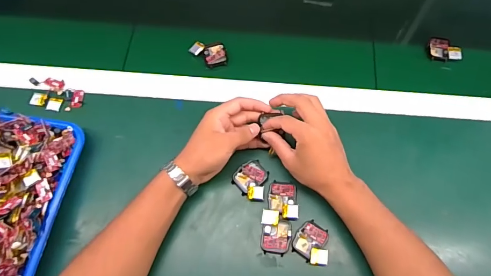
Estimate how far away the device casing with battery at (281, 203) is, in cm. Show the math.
Edges: (283, 182), (283, 219)
Real size ≈ 5.1 cm
Size in pixels = 219 − 182 = 37 px
Focal length ≈ 340 px
Distance from the camera = focal length × real size ÷ size in pixels = 340 × 5.1 ÷ 37 = 46.9 cm
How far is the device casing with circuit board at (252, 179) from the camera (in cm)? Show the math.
Edges: (251, 160), (251, 200)
Real size ≈ 5.7 cm
Size in pixels = 200 − 160 = 40 px
Distance from the camera = focal length × real size ÷ size in pixels = 340 × 5.7 ÷ 40 = 48.5 cm
